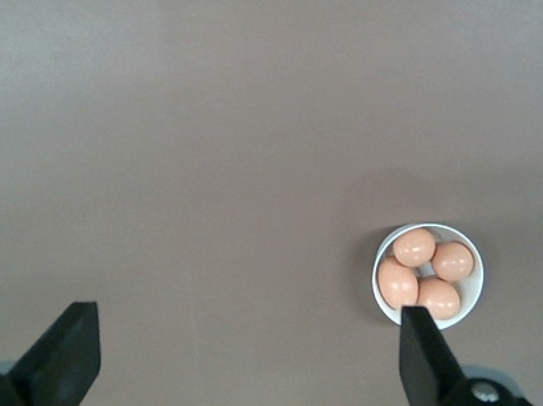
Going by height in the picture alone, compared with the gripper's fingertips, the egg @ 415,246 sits higher.
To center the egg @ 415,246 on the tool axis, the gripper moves 147 mm right and 104 mm down.
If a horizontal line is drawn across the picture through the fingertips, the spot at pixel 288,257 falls above it.
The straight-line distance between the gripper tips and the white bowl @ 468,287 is 447 mm.
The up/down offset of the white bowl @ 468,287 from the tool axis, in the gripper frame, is 152 mm down.
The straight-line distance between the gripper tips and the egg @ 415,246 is 403 mm.
